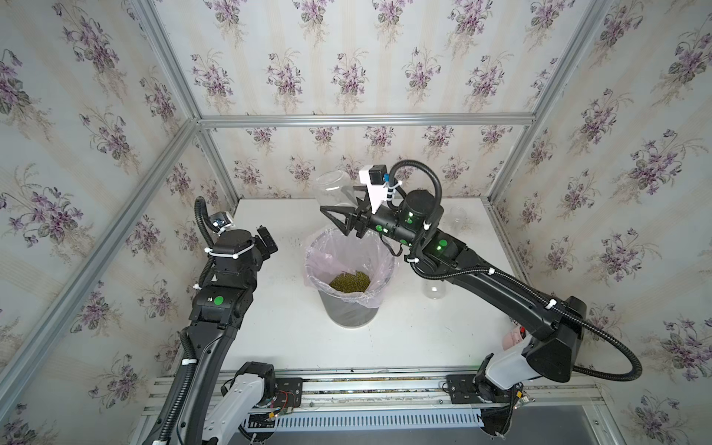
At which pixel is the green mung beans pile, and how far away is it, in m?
(356, 281), 0.925 m
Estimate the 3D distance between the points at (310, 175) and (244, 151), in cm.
27.8
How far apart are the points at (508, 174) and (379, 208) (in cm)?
86.8
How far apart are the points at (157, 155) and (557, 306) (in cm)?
102.4
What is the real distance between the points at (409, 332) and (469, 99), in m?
0.82
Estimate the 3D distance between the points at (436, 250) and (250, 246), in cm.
35.0
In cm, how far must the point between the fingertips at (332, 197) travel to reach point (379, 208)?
11.3
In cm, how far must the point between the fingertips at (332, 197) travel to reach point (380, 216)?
12.2
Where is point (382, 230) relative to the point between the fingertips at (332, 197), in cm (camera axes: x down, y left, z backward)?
7.2, -10.6, 4.4
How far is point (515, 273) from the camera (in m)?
1.01
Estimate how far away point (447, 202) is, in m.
1.25
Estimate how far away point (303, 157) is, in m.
1.12
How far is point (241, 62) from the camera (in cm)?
84.2
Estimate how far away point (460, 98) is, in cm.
95.2
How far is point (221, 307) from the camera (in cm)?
45.4
